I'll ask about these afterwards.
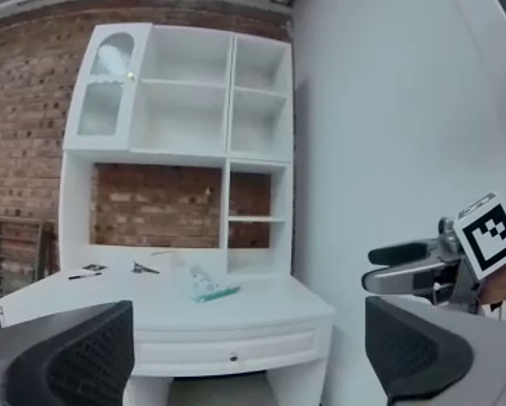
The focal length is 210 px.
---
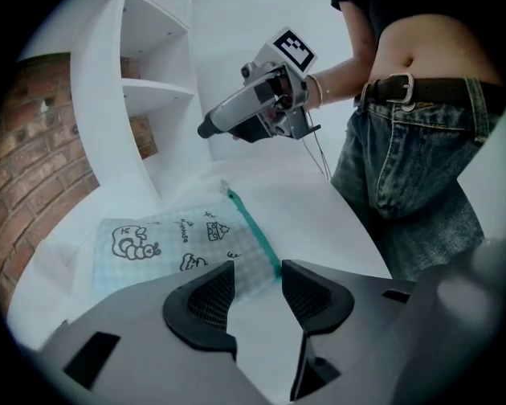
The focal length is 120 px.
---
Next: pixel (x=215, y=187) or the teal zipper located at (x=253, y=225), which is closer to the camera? The teal zipper located at (x=253, y=225).
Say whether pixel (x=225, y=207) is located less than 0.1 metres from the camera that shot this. No.
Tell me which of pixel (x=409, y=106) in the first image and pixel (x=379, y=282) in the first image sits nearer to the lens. Pixel (x=379, y=282) in the first image.
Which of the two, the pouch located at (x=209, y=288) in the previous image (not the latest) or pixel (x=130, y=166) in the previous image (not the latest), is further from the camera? Pixel (x=130, y=166) in the previous image (not the latest).
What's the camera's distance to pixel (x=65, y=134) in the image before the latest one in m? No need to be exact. Around 0.70 metres.
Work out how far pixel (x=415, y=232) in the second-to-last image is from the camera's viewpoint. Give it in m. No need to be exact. Around 0.55 metres.
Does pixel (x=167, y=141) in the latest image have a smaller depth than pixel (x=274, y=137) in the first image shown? Yes.
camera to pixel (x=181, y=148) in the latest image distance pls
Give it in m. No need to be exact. Around 0.41 metres.
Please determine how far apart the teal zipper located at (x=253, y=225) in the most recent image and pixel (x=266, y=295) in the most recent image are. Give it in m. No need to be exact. Around 0.08 metres.
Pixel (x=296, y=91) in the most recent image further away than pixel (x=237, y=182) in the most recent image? No.
